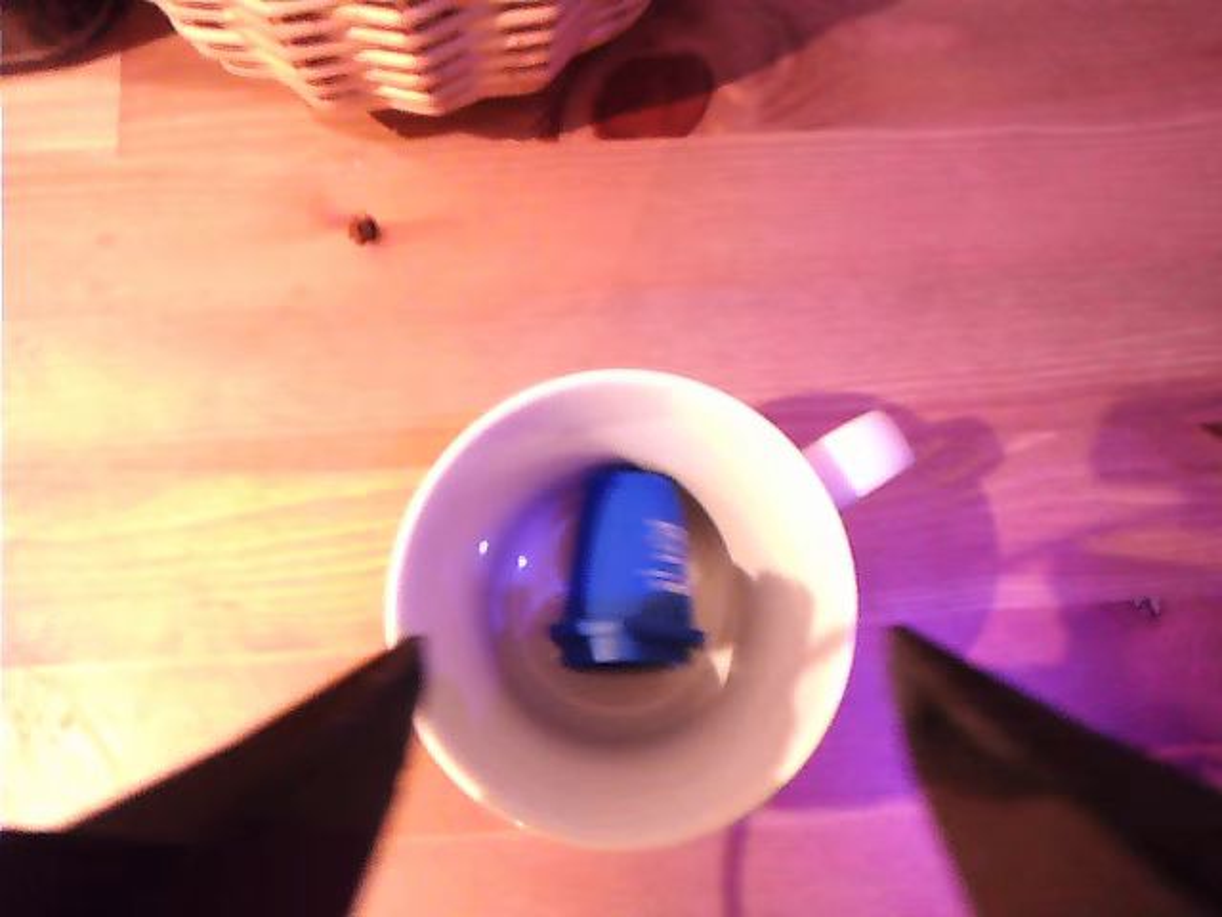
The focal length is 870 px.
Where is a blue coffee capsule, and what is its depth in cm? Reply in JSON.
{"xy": [625, 619], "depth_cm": 18.7}
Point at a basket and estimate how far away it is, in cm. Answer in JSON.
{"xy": [409, 56], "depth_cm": 20.3}
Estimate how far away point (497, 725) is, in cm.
17.0
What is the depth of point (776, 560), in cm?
18.1
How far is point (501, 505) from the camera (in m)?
0.191
